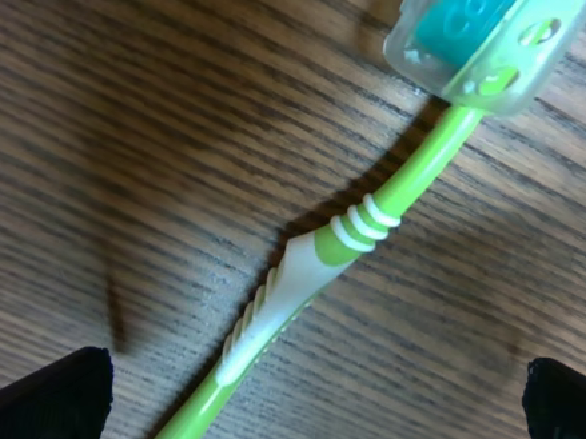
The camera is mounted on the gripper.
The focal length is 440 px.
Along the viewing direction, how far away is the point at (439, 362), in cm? around 10.0 cm
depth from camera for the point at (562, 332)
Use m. around 0.095 m
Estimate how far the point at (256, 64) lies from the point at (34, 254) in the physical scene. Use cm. around 6.3 cm
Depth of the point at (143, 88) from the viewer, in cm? around 8.1 cm
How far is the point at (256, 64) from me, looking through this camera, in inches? around 3.1 in
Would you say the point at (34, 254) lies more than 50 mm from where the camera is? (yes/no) yes
